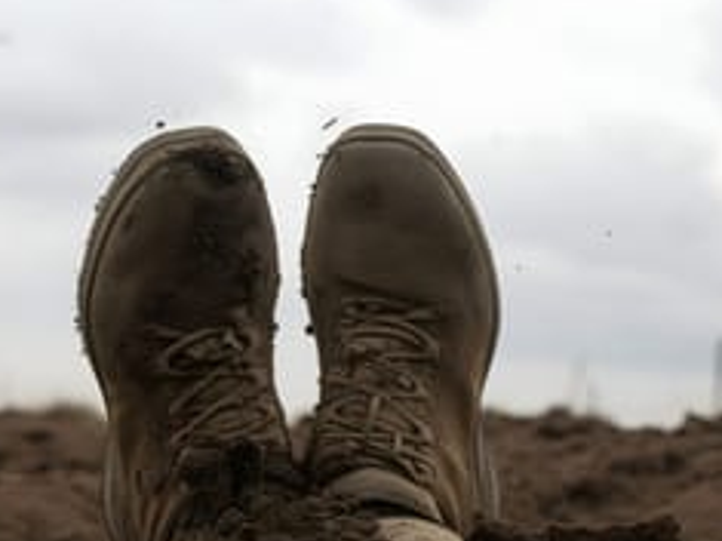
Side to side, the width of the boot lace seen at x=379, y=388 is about 6 centimeters.
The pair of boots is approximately 24 centimeters in width.
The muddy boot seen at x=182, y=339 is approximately 11 centimeters in width.
